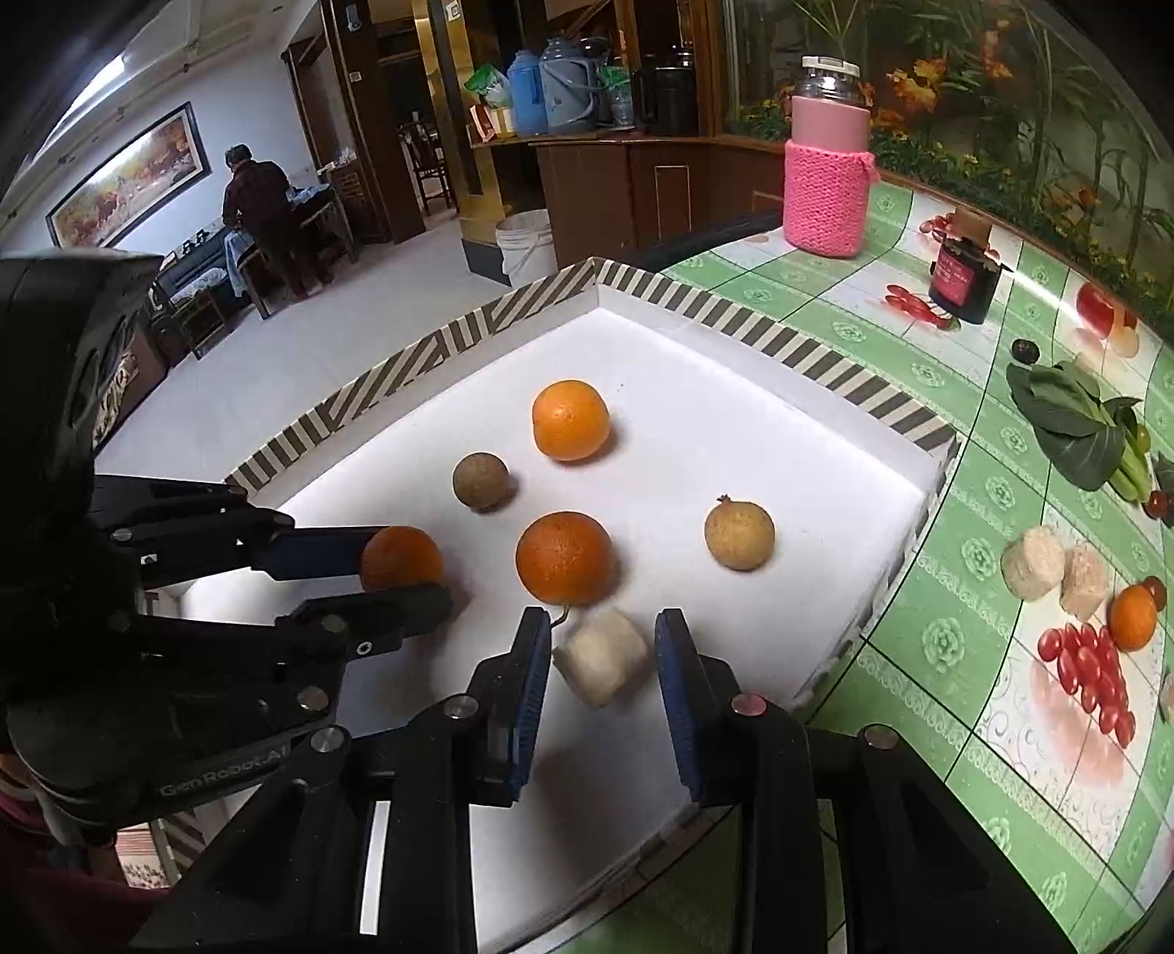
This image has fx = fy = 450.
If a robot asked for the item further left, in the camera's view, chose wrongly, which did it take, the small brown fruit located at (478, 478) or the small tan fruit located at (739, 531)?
the small tan fruit

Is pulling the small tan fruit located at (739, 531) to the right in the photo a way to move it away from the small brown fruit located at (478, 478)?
yes

